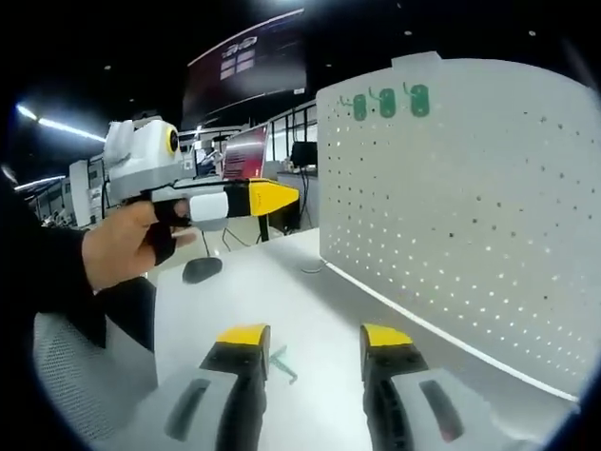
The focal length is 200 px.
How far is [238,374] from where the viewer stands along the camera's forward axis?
61 millimetres

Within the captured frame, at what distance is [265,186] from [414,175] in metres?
0.18

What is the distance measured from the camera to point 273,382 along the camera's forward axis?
185 mm

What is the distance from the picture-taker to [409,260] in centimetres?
25.1

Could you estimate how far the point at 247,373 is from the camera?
0.06 metres

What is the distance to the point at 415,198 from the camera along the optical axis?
22.7 centimetres

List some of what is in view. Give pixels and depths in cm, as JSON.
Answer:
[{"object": "tabletop", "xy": [281, 284], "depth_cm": 38.0}]

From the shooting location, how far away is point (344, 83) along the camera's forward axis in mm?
270

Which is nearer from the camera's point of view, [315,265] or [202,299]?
[202,299]

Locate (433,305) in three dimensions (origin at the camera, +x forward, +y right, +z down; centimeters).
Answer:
(22.2, 18.6, 11.3)

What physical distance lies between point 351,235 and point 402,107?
23.0cm

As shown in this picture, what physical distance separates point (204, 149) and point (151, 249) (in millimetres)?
5946

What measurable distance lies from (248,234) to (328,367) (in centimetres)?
272.0

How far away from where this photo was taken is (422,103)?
6.98 inches

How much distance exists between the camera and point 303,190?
8.468ft

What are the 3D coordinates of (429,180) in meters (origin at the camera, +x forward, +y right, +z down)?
(0.203, 0.155, -0.056)

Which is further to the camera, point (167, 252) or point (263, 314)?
point (263, 314)

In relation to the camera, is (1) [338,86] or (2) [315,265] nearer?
(1) [338,86]
